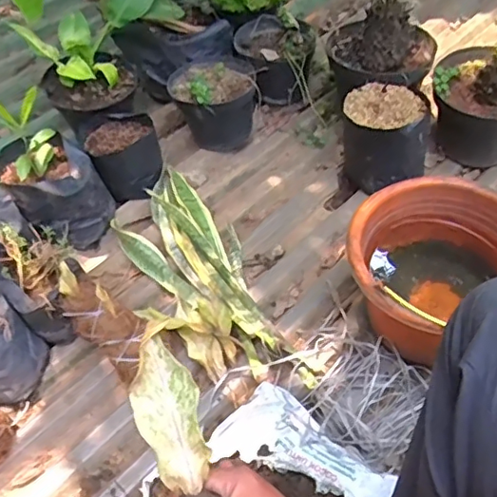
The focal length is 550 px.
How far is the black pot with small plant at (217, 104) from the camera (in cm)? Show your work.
Edges: (212, 59), (212, 151)
Physical size ≈ 19.1 cm
Apparent size = 151 - 59 = 92 px
Distance = focal length * physical size / apparent size = 550 * 19.1 / 92 = 114.2 cm
